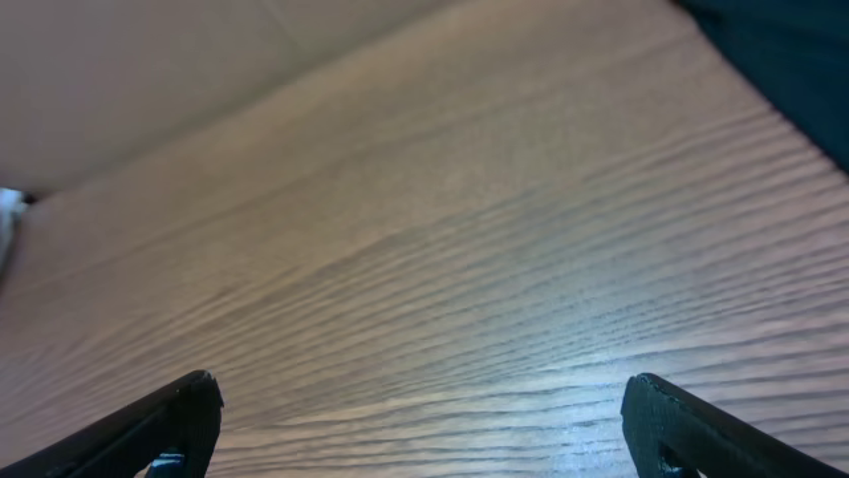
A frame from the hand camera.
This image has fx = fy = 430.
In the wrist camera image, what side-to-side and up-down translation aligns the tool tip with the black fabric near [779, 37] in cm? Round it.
22 cm to the right / 7 cm up

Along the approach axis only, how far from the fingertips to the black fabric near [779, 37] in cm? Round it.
23 cm

